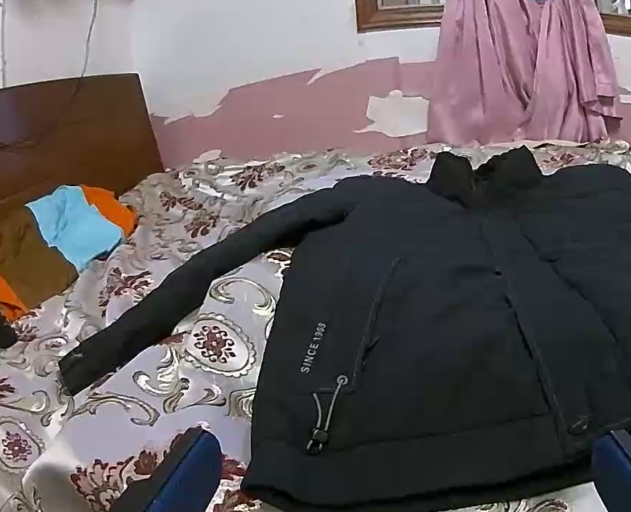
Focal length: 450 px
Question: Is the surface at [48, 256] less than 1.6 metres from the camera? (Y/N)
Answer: Y.

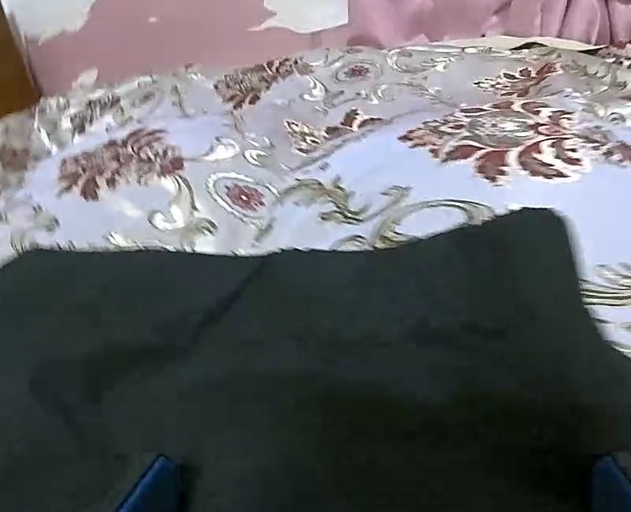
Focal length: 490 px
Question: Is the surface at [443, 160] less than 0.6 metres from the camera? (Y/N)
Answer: Y.

